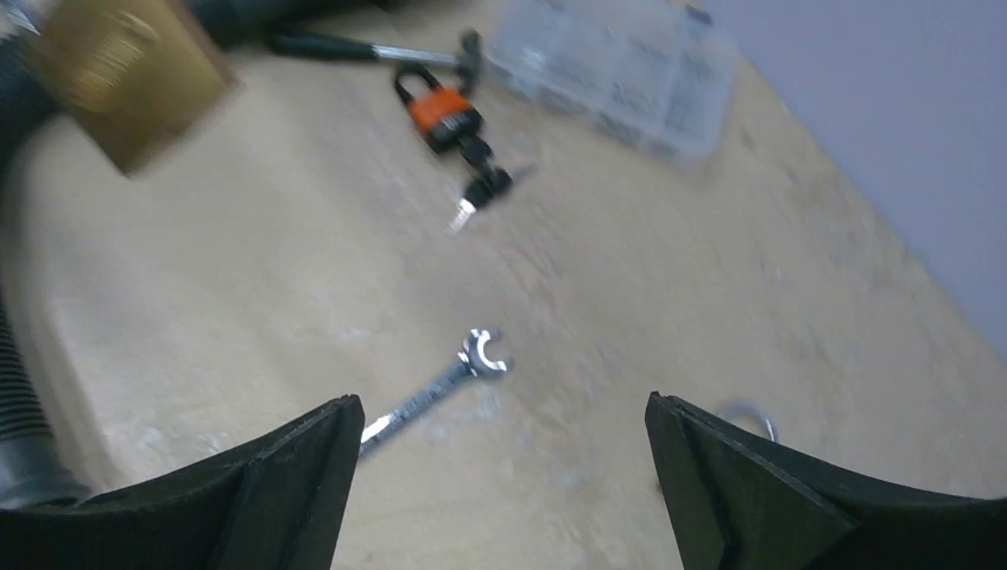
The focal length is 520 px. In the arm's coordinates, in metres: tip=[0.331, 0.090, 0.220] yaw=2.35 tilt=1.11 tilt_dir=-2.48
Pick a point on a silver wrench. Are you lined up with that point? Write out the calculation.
Silver wrench: at (470, 367)
Where the gripper would land if it went straight down: (435, 459)
Error right in the image ≈ 0.022 m
Error up in the image ≈ 0.060 m
Image right, in the arm's axes = (cos(yaw), sin(yaw)) = (cos(2.35), sin(2.35)) = (-0.703, 0.711)
Image up, in the arm's axes = (-sin(yaw), cos(yaw)) = (-0.711, -0.703)
Move = error right × image right + error up × image up = 0.022 × (-0.703, 0.711) + 0.060 × (-0.711, -0.703) = (-0.058, -0.027) m
Target = tip + move = (0.331, 0.090) + (-0.058, -0.027) = (0.273, 0.063) m
Length of the move = √((-0.058)² + (-0.027)²) = 0.064 m
Lined up (within 0.02 m)? 0.064 ≥ 0.02, so no
